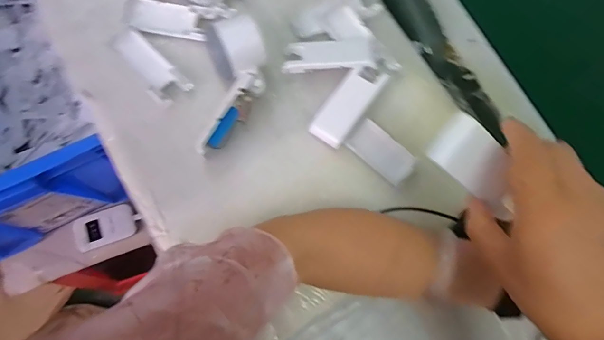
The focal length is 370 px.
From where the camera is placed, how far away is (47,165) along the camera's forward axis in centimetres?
42.7

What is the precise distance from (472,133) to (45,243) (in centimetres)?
66.8

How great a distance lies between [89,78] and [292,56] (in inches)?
8.85

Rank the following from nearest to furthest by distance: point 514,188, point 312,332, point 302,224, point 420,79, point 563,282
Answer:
point 563,282, point 514,188, point 302,224, point 312,332, point 420,79

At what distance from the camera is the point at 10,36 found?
630 millimetres

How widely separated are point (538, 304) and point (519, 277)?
17 mm

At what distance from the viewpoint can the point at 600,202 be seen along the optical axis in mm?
210

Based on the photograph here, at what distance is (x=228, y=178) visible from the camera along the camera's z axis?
386 mm

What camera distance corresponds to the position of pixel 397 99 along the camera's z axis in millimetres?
399

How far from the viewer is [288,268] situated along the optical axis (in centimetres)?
28.9

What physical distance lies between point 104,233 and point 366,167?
47.3 cm

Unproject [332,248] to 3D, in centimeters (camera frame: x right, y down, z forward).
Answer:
(2.6, 6.7, 31.6)

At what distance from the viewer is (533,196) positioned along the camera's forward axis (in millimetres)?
227

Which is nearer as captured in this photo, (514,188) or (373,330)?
(514,188)

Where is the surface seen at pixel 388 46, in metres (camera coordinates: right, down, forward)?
(0.099, -0.142, 0.422)

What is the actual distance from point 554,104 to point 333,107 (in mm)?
596

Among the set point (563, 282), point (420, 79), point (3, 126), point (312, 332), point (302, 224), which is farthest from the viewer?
point (3, 126)

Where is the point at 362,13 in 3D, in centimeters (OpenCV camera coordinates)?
(7.1, -18.4, 43.5)

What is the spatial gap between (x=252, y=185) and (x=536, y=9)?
2.268 ft

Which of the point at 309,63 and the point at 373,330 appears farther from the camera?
the point at 309,63

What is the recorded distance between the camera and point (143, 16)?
42.2 cm

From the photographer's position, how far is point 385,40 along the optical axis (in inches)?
16.71

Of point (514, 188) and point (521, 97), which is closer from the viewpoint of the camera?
point (514, 188)
